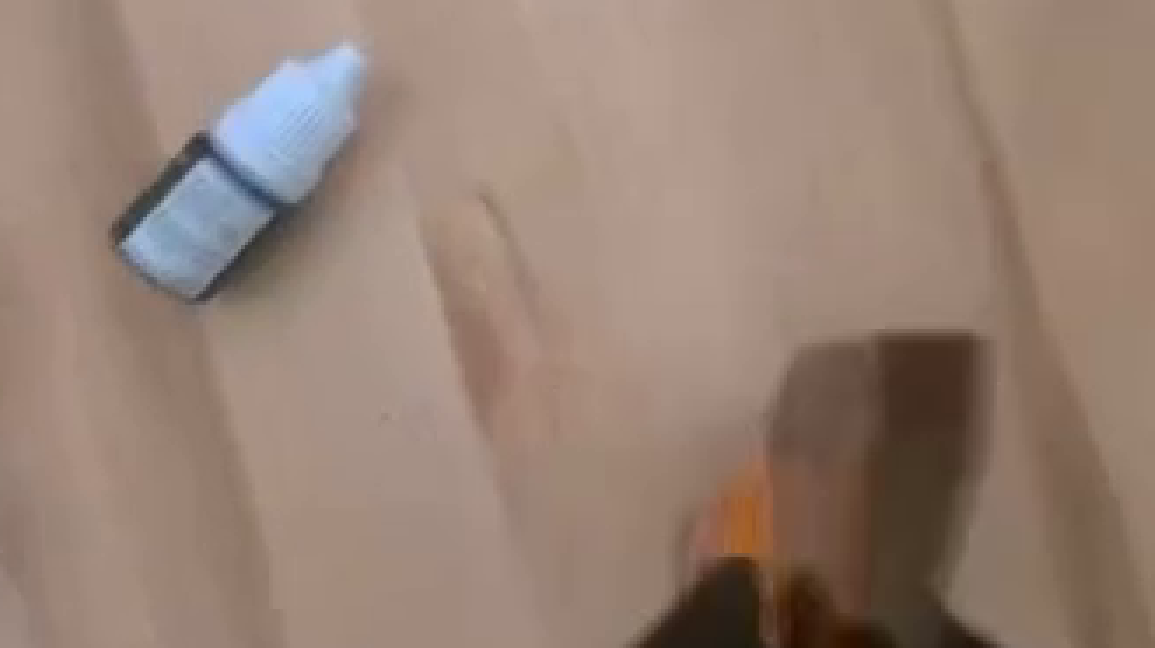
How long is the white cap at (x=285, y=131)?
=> 2.6 centimetres
